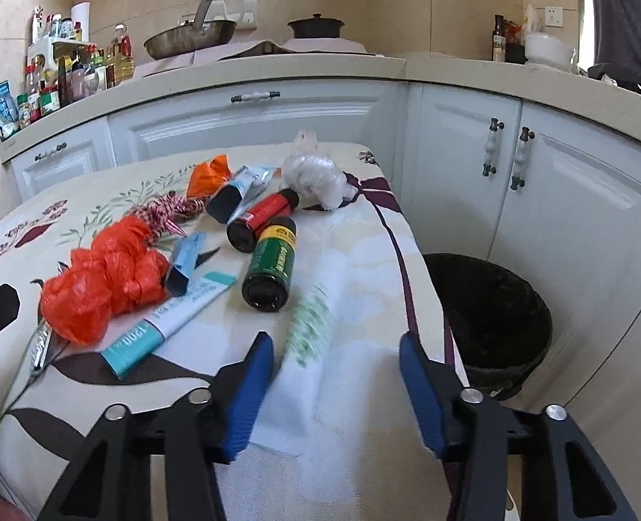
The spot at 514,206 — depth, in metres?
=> Roughly 0.469 m
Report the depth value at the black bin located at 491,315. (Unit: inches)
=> Roughly 18.8 in
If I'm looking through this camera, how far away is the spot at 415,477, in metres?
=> Roughly 0.077 m
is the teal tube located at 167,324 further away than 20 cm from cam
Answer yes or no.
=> No
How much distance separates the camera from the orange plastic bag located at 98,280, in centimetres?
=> Roughly 12.3 cm
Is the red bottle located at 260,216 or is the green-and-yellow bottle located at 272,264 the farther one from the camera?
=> The red bottle
